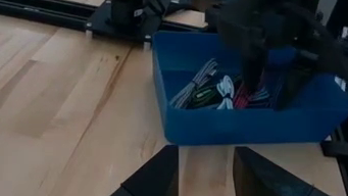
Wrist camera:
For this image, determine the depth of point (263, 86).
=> about 42.8 cm
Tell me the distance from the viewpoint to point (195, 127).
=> about 40.5 cm
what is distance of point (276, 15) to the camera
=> about 30.5 cm
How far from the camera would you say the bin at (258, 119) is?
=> about 41.3 cm
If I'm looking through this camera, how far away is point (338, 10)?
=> about 51.8 cm
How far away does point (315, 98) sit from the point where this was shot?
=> about 49.9 cm
